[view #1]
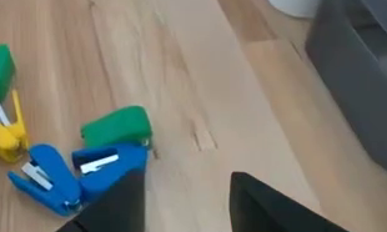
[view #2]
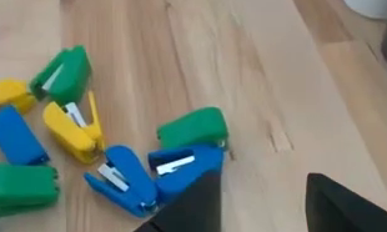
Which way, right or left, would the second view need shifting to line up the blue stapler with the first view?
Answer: left
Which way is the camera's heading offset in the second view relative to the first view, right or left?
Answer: left
